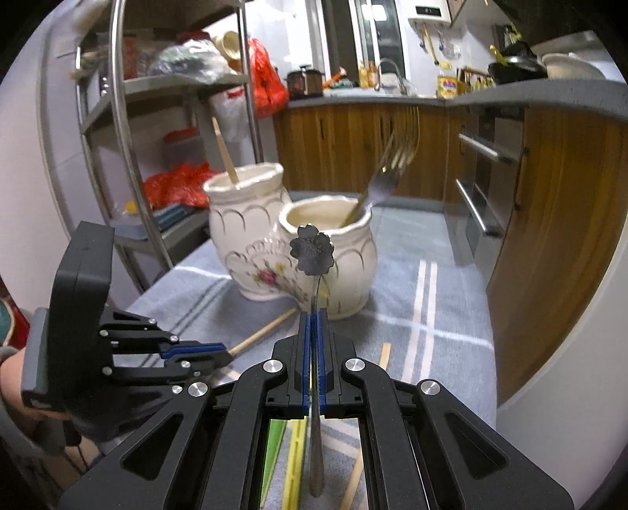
Tell me the distance from the camera to the point at column 170, row 160. A rough figure will do.
approximately 0.79 m

Please report how much more distance separates the camera from the point at column 347, row 170 than from the point at column 204, row 391. A rough figure will do.
approximately 1.52 m

Report the depth value at the point at column 256, row 207. A rough figure will do.
approximately 0.21 m

Can you see whether the point at column 343, row 324 or the point at column 333, row 195 is farther from the camera?
the point at column 333, row 195

What's the distance to the point at column 218, row 288 from the camera position? A rough figure will do.
approximately 0.29 m

